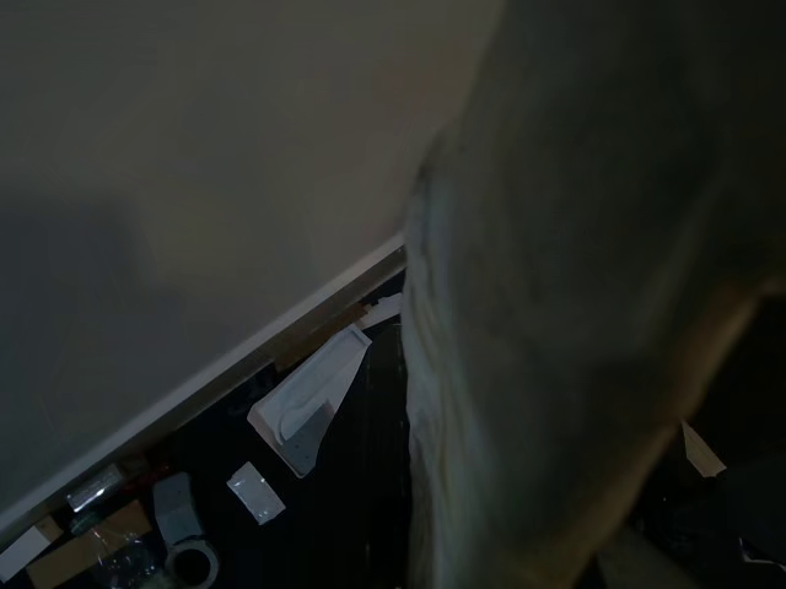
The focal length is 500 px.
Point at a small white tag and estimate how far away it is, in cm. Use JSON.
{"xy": [256, 492], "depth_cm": 59.5}
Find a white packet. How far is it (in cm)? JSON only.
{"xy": [307, 398], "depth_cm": 61.9}
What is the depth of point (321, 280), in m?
0.569
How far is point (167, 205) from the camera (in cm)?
29.6
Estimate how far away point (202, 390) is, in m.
0.560
